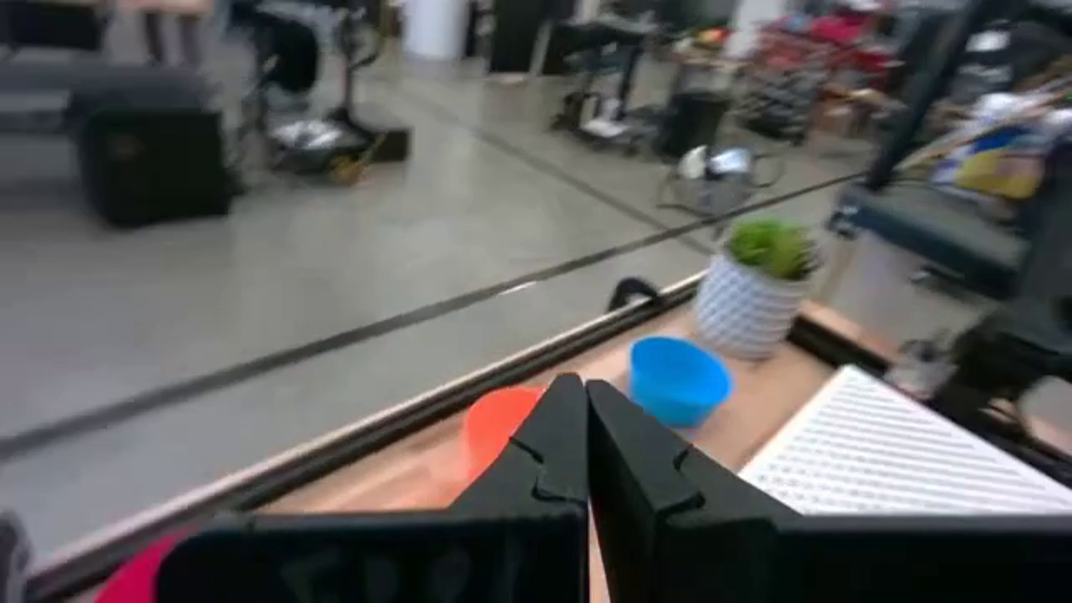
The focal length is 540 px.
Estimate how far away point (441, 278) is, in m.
2.301
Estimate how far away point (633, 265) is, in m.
2.605
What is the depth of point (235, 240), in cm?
235.9
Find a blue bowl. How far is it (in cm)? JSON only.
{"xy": [679, 377], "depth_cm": 57.2}
